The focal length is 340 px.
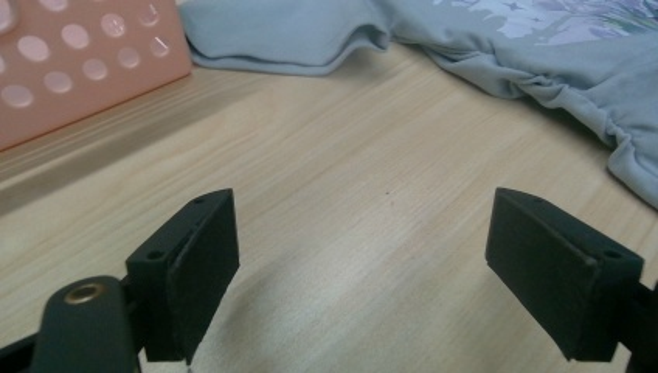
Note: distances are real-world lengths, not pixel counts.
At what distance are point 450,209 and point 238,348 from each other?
0.094 metres

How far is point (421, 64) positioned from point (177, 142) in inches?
5.67

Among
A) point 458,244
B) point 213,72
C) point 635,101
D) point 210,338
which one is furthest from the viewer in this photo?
point 213,72

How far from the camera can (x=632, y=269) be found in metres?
0.060

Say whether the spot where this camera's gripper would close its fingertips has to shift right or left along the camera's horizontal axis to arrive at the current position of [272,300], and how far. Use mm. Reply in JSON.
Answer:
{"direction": "left", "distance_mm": 29}

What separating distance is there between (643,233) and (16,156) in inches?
10.34

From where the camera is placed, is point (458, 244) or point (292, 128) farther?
point (292, 128)

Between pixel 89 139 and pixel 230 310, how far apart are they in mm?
109

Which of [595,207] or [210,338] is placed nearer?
[210,338]

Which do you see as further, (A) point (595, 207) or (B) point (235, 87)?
(B) point (235, 87)

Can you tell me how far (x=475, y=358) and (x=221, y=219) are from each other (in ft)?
0.283

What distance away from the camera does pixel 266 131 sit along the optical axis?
0.161 metres

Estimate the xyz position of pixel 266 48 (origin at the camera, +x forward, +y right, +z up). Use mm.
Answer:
(199, -36, 81)

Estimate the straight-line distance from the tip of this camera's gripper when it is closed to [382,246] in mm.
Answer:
23

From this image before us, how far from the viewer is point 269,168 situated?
0.481 feet

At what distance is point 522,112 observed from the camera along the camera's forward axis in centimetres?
17.7

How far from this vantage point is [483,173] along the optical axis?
0.150 meters

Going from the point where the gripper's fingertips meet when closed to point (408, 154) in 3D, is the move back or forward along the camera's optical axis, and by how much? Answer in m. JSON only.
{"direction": "forward", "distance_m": 0.043}

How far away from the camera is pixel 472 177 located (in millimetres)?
148

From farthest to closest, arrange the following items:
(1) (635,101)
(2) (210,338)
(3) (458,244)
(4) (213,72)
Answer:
(4) (213,72) → (1) (635,101) → (3) (458,244) → (2) (210,338)

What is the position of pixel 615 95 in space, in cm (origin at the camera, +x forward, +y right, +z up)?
(15.4, 13.3, 4.2)

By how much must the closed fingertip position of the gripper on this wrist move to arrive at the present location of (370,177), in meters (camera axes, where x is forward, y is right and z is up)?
(0.033, 0.008, 0.010)

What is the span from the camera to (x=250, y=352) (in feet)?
0.333

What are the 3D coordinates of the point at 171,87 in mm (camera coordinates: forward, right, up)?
(179, -84, 52)

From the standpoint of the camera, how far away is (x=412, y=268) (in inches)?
4.74

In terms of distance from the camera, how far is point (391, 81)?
0.621 feet
